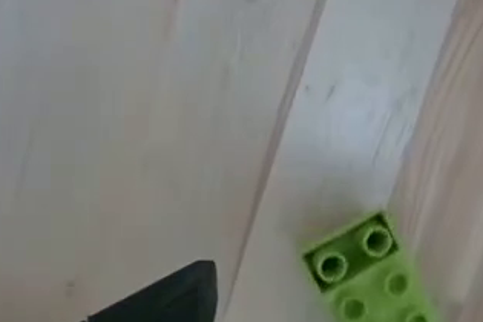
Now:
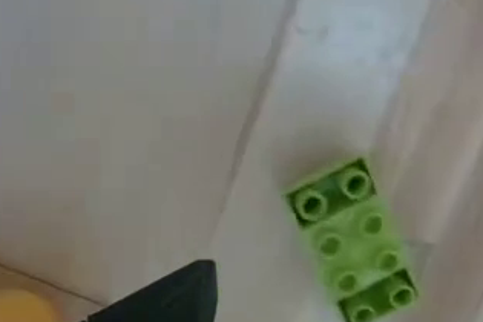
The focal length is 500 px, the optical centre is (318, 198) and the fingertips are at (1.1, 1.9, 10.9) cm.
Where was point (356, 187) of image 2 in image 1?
[377, 244]
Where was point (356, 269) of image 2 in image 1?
out of view
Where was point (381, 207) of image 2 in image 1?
[404, 265]
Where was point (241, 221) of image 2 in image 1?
[254, 288]
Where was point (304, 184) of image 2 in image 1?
[322, 243]
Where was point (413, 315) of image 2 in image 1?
out of view
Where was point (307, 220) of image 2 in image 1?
[327, 282]
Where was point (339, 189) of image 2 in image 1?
[359, 247]
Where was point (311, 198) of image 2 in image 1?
[330, 258]
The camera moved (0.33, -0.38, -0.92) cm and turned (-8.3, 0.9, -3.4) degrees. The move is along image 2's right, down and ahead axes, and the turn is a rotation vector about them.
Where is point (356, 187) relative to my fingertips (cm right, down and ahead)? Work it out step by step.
In image 1: (377, 244)
Lens distortion: small
Corrected for the turn = (377, 244) rotated by (8.3, -0.9, 3.4) degrees = (368, 175)
Shift in x = 368 - 356 = 12 px
Pixels from centre = 368 - 318 = 50 px
Depth = (focal length * move right - pixels from centre * move ahead) / shift = (500 * 0.33 - 50 * (-0.92)) / 12 = (165 - (-46)) / 12 = 211 / 12 = 17.6 cm
Right of the camera = (x - centre x) * depth / focal length = (356 - 318) * 17.6 / 500 = 1.3 cm
Down from the camera = (y - centre y) * depth / focal length = (187 - 198) * 17.6 / 500 = -0.4 cm
From the fingertips = (right, down, depth) - fingertips = (1.3, -0.4, 17.6) - (1.1, 1.9, 10.9) = (0.2, -2.3, 6.7) cm
Between the fingers? no
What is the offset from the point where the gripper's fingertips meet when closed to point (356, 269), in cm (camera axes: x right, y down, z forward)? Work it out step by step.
In image 1: out of view, so can't triangulate
Depth by eye ~ 17.7 cm
Right of the camera = (x - centre x) * depth / focal length = (356 - 318) * 17.7 / 500 = 1.3 cm
Down from the camera = (y - centre y) * depth / focal length = (269 - 198) * 17.7 / 500 = 2.5 cm
From the fingertips = (right, down, depth) - fingertips = (1.3, 2.5, 17.7) - (1.1, 1.9, 10.9) = (0.2, 0.6, 6.8) cm
Between the fingers? no
